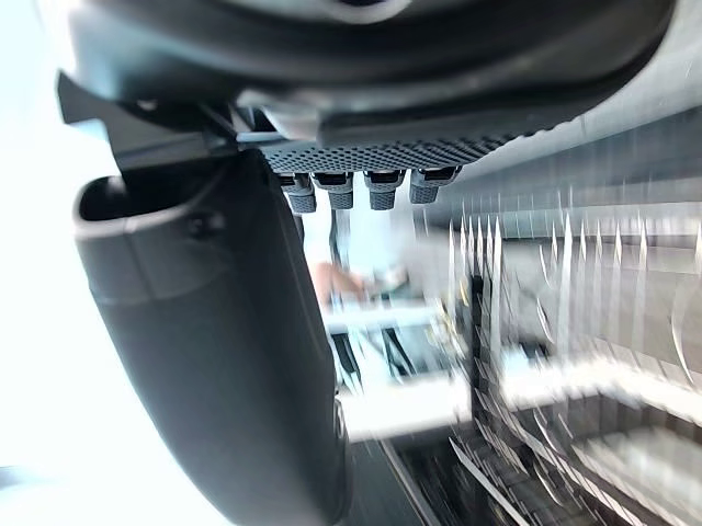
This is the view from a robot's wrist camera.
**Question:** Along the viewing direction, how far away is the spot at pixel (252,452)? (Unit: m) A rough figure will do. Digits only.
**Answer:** 0.06

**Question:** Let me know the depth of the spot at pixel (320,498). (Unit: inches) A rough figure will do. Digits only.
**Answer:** 3

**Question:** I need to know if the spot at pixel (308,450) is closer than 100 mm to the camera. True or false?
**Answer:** true

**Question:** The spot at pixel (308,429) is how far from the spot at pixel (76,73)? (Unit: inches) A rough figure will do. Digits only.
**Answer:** 3

